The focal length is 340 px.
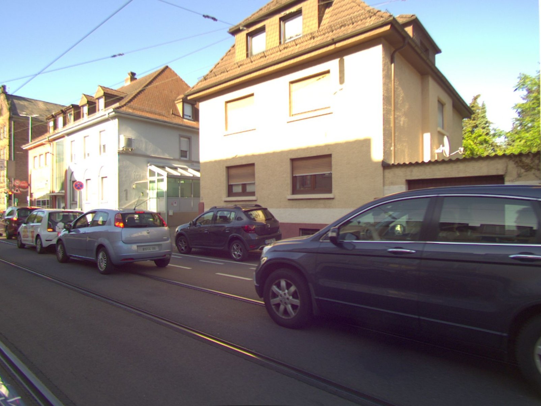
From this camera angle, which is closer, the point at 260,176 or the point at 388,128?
the point at 388,128

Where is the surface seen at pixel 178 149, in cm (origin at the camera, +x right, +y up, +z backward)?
(-710, 399, -2560)

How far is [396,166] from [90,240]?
350 inches

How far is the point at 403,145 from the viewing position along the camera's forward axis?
12.5 metres

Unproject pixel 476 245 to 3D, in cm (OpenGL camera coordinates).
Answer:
(172, -34, -291)

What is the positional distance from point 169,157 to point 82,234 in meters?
17.7

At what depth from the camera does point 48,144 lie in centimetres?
2973

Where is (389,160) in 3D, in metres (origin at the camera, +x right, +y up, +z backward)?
(3.87, 1.34, -11.26)

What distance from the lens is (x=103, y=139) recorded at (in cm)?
2340

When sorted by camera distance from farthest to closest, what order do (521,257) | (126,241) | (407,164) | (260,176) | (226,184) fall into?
(226,184), (260,176), (407,164), (126,241), (521,257)

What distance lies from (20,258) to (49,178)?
2337cm

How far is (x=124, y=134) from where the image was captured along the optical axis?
73.1 feet

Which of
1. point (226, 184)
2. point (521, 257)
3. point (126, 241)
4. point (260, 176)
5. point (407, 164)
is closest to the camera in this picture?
point (521, 257)

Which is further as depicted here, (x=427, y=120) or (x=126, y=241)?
(x=427, y=120)

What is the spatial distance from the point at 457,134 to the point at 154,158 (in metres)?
19.6

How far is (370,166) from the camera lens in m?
11.1

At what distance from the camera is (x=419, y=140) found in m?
14.0

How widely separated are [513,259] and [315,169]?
9.97m

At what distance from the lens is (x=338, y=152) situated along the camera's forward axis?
11.8 metres

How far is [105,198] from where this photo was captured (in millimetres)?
23431

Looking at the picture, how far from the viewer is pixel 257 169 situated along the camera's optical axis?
14.1 meters

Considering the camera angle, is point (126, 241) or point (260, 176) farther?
point (260, 176)

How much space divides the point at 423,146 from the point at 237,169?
787 centimetres
